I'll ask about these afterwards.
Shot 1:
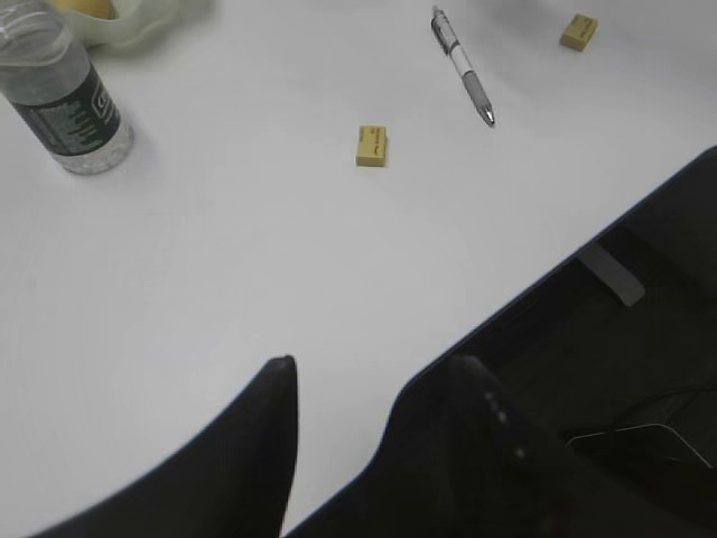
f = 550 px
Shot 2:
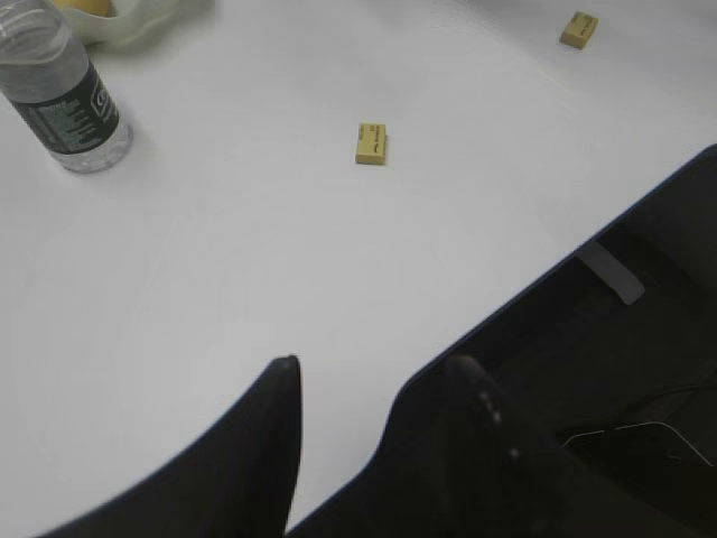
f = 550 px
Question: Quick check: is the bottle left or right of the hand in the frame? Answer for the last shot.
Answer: left

